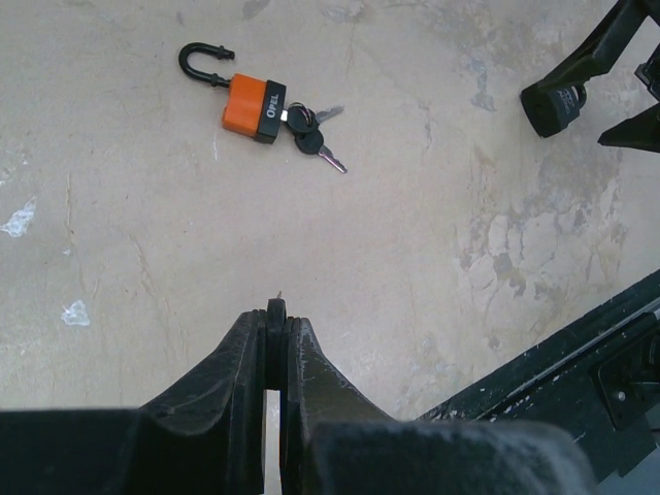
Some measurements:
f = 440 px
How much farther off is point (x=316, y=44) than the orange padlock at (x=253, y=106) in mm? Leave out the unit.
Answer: 57
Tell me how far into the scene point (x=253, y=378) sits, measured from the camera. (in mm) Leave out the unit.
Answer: 91
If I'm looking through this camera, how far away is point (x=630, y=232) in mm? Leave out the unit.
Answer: 535
